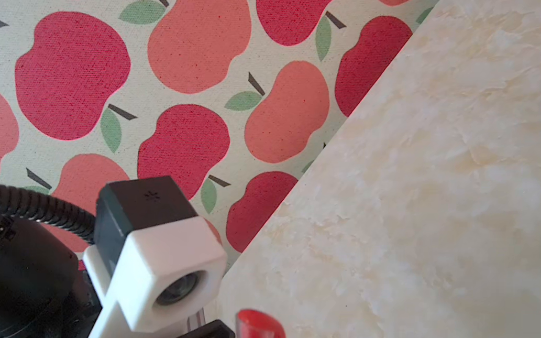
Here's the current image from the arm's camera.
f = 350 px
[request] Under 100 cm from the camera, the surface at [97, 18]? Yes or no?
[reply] Yes.
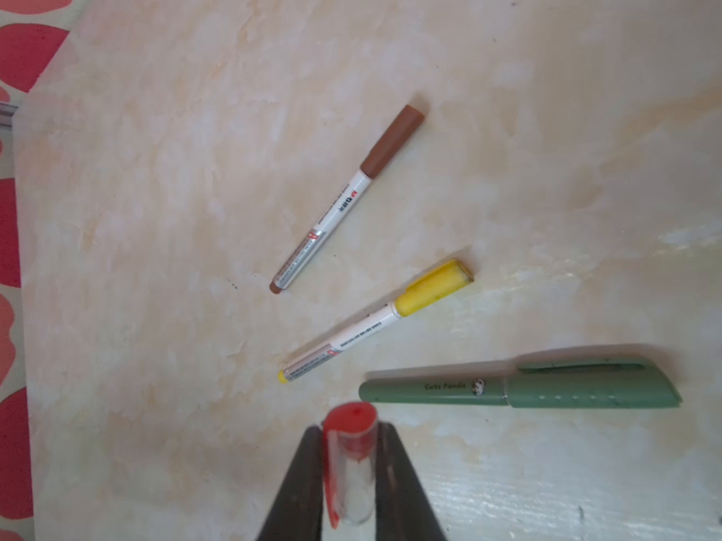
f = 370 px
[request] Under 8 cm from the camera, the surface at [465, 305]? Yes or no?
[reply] No.
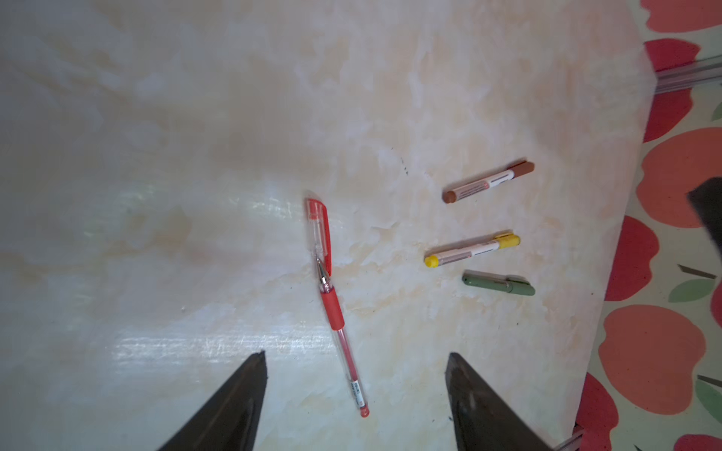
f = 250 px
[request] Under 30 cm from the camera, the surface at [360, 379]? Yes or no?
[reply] Yes.
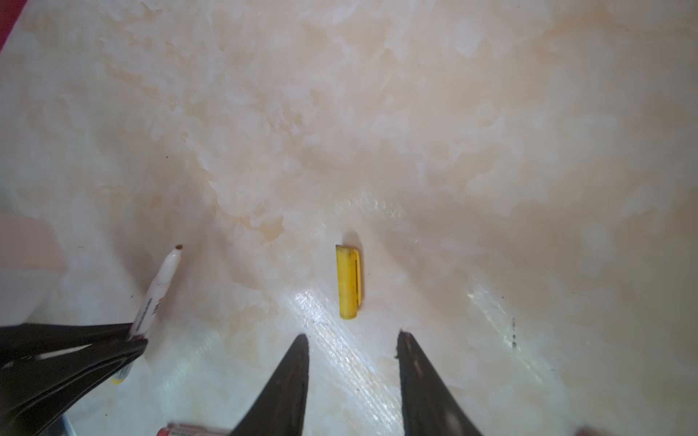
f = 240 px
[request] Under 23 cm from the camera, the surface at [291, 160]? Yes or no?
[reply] Yes.
